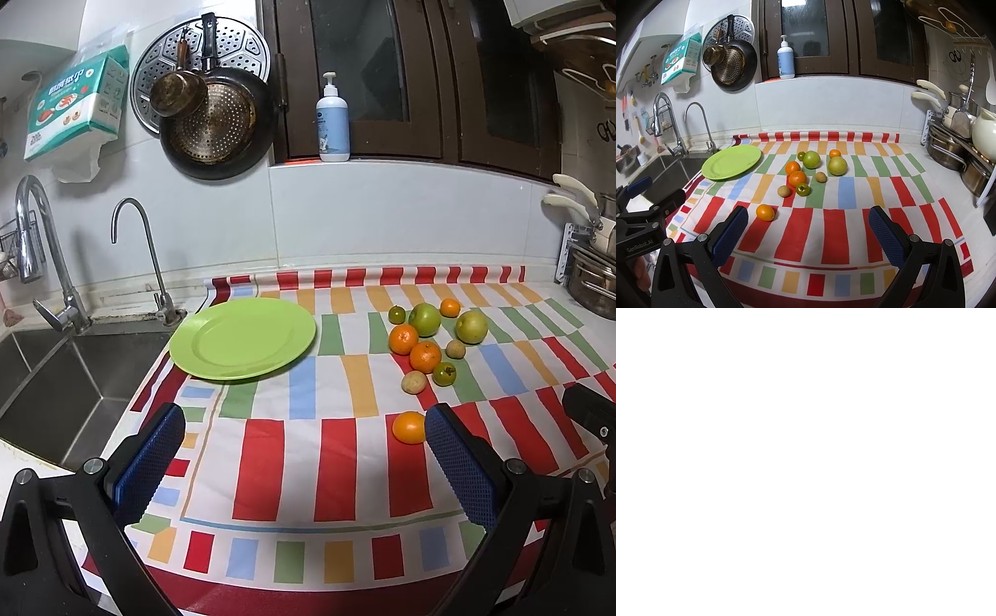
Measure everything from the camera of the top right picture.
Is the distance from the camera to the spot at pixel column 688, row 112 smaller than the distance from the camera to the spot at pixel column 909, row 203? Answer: no
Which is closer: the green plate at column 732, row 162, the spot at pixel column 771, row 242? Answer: The spot at pixel column 771, row 242 sits closer.
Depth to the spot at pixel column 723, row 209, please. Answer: Roughly 28.4 cm.
